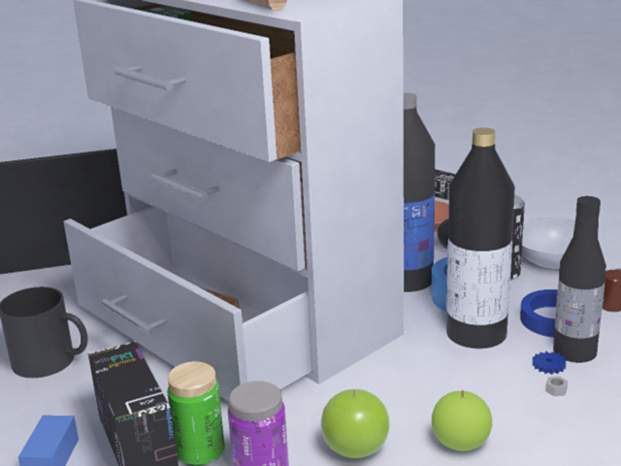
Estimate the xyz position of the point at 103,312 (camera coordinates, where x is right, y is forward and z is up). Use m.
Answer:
(-0.315, 1.390, -0.120)

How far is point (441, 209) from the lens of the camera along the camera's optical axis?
5.588 feet

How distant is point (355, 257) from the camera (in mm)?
1219

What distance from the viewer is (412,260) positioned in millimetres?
1437

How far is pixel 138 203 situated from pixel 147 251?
0.082 m

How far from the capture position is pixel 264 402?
103.1cm

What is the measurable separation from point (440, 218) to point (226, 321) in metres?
0.672

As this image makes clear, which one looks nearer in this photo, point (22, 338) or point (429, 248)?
point (22, 338)

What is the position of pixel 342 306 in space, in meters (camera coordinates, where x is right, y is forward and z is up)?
(0.042, 1.229, -0.098)

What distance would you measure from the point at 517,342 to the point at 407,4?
2.376 meters

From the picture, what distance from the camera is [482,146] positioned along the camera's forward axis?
120.3 cm

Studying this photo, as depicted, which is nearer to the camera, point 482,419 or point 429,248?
point 482,419

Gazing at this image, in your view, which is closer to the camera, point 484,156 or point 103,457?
point 103,457

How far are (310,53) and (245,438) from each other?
44.5cm

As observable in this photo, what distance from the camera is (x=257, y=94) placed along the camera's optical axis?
1.056 meters

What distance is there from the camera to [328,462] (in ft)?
3.595

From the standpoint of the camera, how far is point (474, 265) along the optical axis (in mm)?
1248

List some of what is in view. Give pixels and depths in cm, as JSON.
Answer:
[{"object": "jar", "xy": [257, 425], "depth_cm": 102.3}, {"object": "gear", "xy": [548, 362], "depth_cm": 125.0}]
